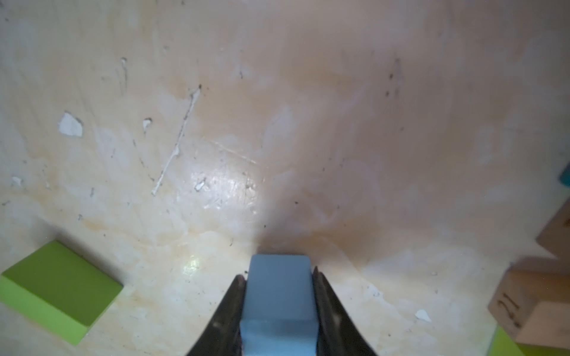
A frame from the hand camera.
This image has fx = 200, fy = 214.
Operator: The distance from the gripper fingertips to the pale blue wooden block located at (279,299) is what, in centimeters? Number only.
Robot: 1.6
